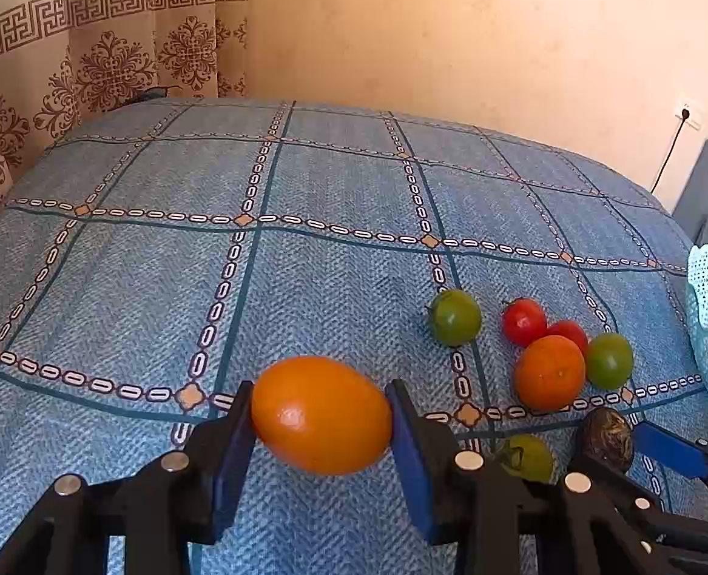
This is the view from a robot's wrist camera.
* **closest to lens, the blue checked tablecloth @ [315, 185] or the orange @ [321, 413]:** The orange
* **point-to-point distance the blue checked tablecloth @ [315, 185]–the orange @ [321, 413]:** 21 cm
* **depth to the point at [82, 329]:** 15 cm
* **the point at [249, 257] camera range:** 21 cm
* **the point at [472, 349] depth (from camera):** 20 cm
* **depth reading for the point at [518, 209]:** 31 cm
* **the point at [241, 377] z distance from camera:** 16 cm
* **the point at [174, 49] depth (from camera):** 51 cm
